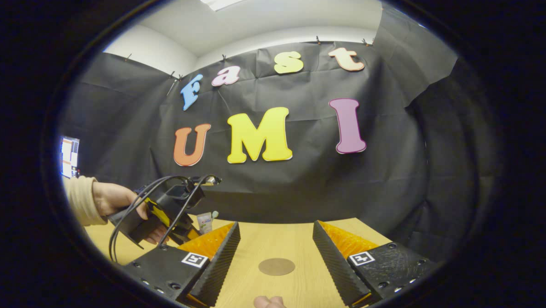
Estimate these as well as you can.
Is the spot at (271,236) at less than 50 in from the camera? yes
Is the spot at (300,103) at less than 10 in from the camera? no
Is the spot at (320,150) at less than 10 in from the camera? no
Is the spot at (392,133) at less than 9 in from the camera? no
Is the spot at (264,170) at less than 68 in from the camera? yes
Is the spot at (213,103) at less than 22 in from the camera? no
